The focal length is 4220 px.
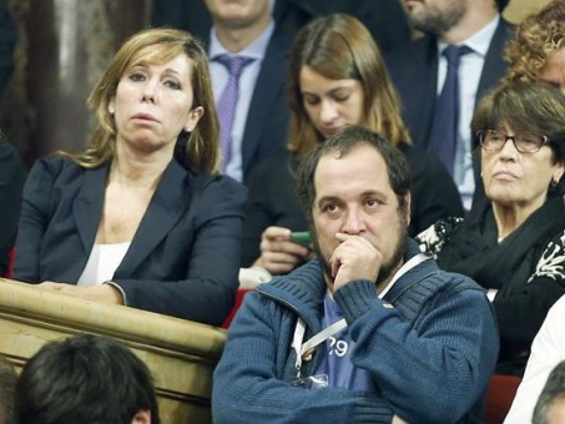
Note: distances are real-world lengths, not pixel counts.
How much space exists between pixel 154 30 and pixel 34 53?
13.9 ft

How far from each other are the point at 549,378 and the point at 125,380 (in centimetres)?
90

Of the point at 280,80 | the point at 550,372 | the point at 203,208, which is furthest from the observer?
the point at 280,80

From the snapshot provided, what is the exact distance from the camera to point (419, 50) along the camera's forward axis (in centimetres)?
1482

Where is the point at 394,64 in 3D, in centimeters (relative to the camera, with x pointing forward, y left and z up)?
(1490, -40, 52)

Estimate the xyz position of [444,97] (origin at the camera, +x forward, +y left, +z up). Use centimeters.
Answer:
(1445, -55, 39)

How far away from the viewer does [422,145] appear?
14.4m

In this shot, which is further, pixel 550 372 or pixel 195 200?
pixel 195 200

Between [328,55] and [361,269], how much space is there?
134 inches

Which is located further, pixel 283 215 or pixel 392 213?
pixel 283 215

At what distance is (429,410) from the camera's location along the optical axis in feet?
31.3

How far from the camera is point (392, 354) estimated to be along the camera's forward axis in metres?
9.59

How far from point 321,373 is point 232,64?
17.4ft

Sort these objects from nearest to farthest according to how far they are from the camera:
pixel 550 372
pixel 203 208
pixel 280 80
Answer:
1. pixel 550 372
2. pixel 203 208
3. pixel 280 80

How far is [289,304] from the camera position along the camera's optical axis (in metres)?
10.1

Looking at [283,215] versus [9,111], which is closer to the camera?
[283,215]

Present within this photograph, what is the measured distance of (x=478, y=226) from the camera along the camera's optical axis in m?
11.9

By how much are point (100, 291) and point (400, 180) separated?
3.18 feet

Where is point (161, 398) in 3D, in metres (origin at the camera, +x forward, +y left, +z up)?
(10.49, 0.30, -0.46)

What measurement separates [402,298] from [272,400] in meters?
0.51

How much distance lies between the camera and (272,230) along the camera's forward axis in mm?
12422

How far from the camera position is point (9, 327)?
10.1 metres

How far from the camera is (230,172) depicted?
585 inches
